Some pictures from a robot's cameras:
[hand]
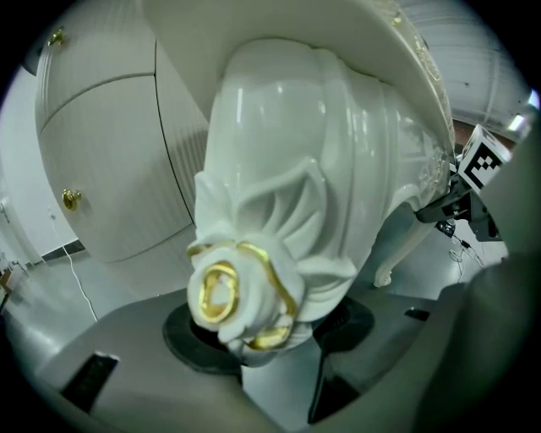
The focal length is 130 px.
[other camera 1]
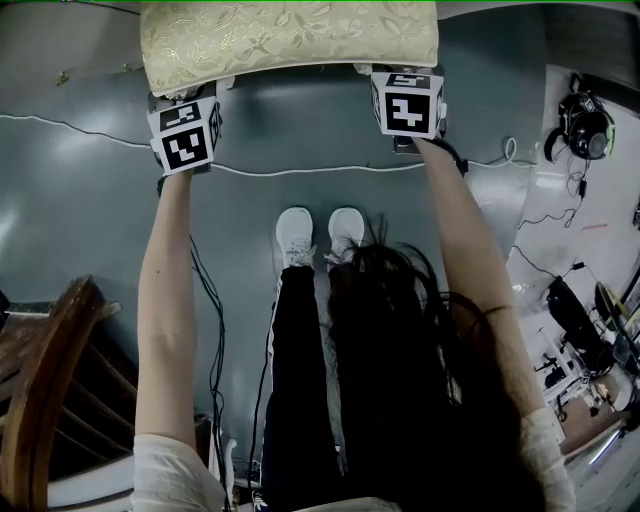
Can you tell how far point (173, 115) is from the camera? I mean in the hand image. 118 mm
